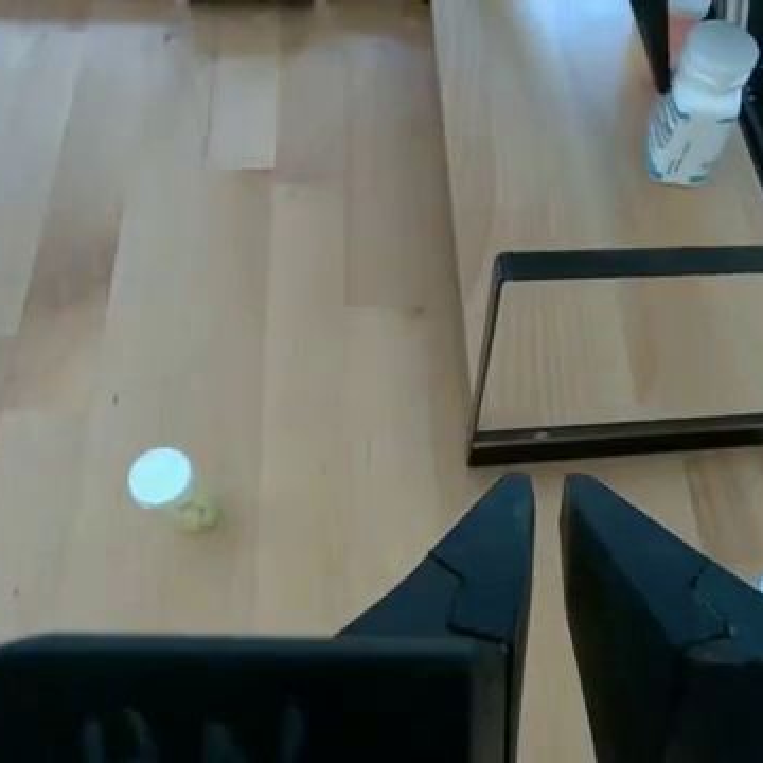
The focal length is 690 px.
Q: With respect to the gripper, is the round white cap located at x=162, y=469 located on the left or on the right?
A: Left.
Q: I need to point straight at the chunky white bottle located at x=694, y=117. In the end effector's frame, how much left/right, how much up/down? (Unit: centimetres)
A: 10.7 cm right, 6.6 cm up.
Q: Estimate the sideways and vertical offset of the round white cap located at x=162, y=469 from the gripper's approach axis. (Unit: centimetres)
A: 15.6 cm left, 8.5 cm down.
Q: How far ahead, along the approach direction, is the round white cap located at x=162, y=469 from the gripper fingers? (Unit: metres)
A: 0.179 m.
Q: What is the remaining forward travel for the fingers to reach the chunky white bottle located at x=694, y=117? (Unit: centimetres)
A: 31.8 cm.
